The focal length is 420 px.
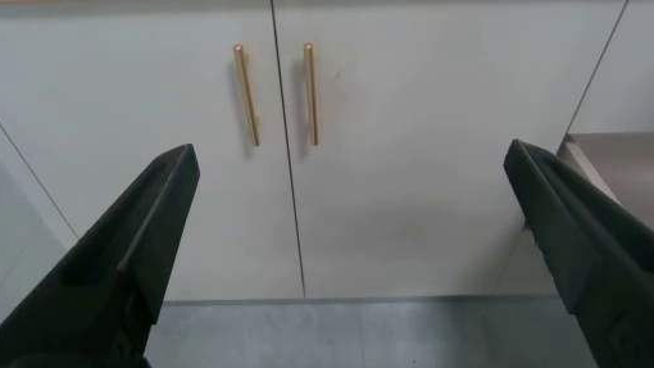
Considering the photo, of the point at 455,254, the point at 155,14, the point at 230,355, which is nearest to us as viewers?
the point at 155,14

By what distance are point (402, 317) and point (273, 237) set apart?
1.347 ft

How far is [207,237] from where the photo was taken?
0.728 metres

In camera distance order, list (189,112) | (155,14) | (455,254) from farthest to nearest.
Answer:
1. (455,254)
2. (189,112)
3. (155,14)

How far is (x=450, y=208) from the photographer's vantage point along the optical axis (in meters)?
0.681

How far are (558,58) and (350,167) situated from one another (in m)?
0.296

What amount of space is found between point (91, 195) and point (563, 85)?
0.693 m

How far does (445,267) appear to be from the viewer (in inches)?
31.61

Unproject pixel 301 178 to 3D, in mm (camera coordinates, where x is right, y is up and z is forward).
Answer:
(-38, 8, 628)

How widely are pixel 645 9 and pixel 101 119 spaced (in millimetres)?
666

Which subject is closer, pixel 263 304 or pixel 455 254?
pixel 455 254

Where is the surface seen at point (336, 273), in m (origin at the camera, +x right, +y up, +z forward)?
(0.017, -0.172, 0.812)

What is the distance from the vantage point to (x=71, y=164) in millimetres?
607

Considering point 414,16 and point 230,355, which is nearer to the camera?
point 414,16

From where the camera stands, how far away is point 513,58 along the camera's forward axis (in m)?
0.493

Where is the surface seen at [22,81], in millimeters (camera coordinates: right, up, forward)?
(-379, 128, 509)

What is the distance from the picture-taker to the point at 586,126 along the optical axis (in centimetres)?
56.9

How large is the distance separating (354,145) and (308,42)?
0.165 meters

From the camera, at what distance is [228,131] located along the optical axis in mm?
563

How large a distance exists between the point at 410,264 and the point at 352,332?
0.833 feet

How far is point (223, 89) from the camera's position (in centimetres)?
51.7

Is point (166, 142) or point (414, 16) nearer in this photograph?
point (414, 16)

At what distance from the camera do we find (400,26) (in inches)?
18.18
